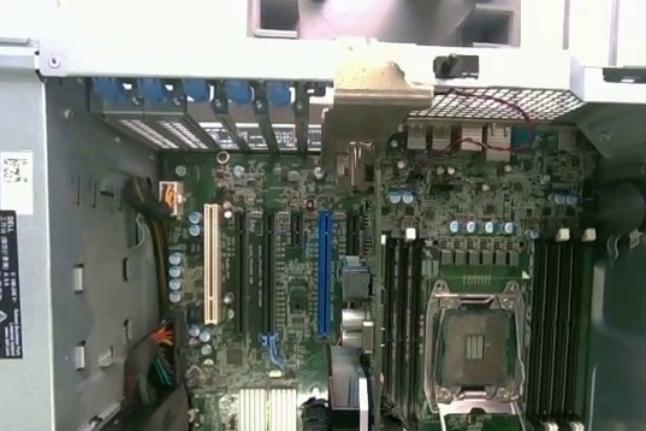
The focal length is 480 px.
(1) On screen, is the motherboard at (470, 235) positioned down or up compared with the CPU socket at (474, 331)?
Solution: Up.
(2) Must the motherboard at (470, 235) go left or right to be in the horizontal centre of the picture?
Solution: Left.
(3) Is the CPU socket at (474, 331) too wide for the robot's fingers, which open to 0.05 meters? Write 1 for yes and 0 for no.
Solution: 1
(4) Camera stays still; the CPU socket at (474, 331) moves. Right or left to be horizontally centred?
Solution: Left.
